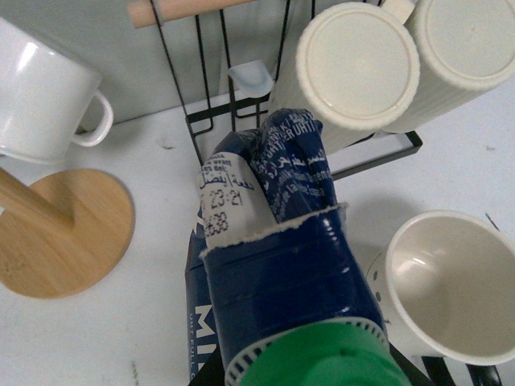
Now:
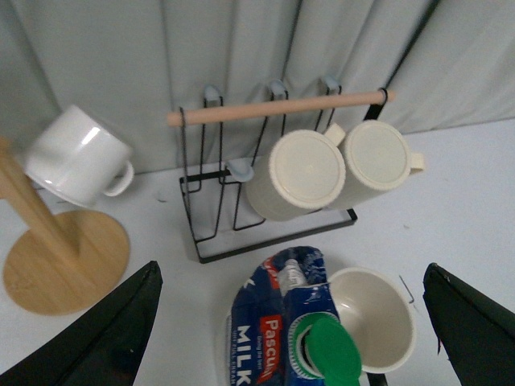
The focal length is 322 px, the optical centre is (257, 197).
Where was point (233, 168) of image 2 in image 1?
[242, 79]
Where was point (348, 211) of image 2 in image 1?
[408, 134]
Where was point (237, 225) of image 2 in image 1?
hidden
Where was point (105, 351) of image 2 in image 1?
on the gripper
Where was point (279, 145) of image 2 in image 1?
[310, 33]
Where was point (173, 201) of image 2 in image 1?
[181, 146]
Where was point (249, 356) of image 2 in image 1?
hidden
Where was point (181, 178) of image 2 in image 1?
[187, 117]
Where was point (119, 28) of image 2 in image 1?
out of view
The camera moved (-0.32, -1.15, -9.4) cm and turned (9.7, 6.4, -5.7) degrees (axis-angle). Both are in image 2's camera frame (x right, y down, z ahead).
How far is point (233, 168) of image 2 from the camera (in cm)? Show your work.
In image 1: (242, 79)
Lens distortion: small
With the camera's turn undone = (242, 79) rotated by (-9.7, -6.4, 5.7) degrees = (216, 134)
Disparity in y = 134 − 168 = -34 px
Pixels from centre = 134 − 197 = -63 px
Depth = (focal length × move down − pixels from centre × move ahead) ÷ disparity = (322 × (-1.15) − (-63) × (-9.4)) ÷ (-34) = (-370.3 − 592.2) ÷ (-34) = -962.5 ÷ (-34) = 28.3 cm
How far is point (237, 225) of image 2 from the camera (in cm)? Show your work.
In image 1: hidden, so can't triangulate
Estimated depth ≈ 42.5 cm
